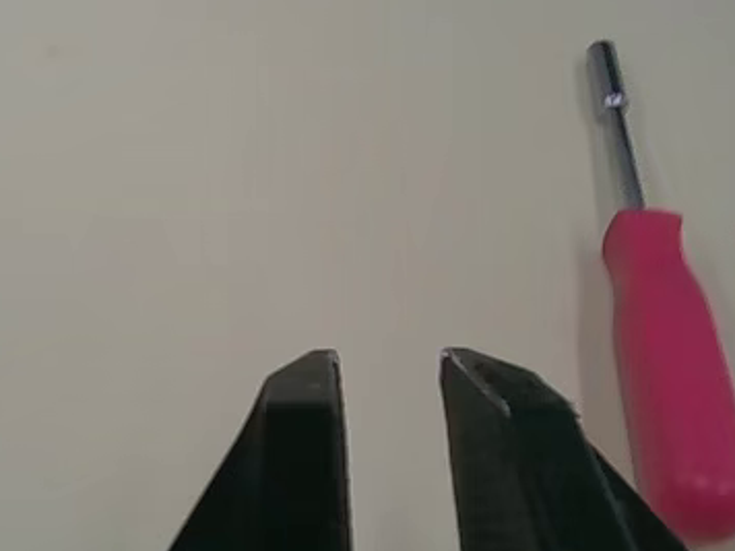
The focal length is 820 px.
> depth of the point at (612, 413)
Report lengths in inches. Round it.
8 in
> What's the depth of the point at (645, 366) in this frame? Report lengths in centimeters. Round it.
18 cm
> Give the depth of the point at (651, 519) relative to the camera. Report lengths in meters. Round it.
0.07 m
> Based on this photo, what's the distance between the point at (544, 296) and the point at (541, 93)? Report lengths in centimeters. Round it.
9 cm
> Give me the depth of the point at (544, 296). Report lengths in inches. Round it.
9 in
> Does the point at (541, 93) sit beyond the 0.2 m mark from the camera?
yes
